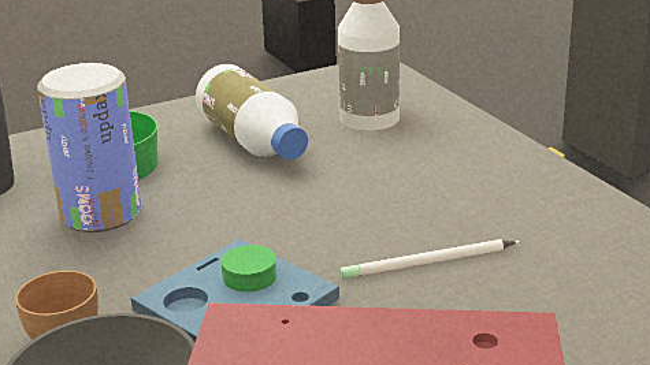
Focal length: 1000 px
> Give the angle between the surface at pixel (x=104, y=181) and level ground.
about 90°
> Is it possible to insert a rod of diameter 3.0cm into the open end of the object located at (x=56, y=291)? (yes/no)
yes
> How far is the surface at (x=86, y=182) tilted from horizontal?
about 90°
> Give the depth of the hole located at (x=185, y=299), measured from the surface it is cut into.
about 0.9cm
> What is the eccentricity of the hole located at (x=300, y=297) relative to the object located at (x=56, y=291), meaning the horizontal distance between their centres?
about 16.1cm
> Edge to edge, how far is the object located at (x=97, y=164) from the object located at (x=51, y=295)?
about 11.0cm
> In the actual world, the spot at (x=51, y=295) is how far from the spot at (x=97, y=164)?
about 12.5cm
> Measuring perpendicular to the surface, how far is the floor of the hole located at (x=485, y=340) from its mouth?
about 0.6cm
